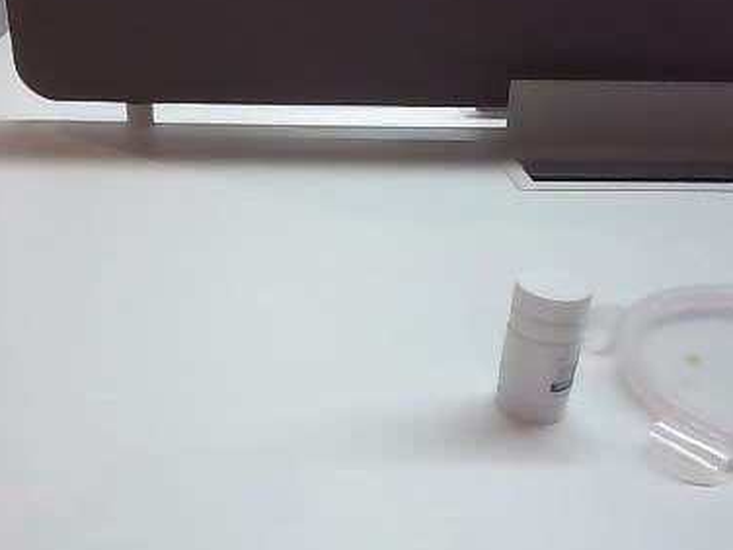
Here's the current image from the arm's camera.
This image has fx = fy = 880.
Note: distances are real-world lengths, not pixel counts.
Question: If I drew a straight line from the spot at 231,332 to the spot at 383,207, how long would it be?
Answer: Roughly 20.6 cm

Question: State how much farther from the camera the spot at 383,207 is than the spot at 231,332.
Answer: Roughly 17.1 cm

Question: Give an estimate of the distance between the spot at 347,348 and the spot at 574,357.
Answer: Roughly 11.7 cm

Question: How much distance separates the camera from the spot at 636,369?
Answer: Roughly 45.3 cm

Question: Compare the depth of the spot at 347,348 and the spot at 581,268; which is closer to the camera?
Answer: The spot at 347,348

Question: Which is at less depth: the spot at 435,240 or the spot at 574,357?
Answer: The spot at 574,357

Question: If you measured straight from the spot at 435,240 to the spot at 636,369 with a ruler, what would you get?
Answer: Roughly 17.7 cm

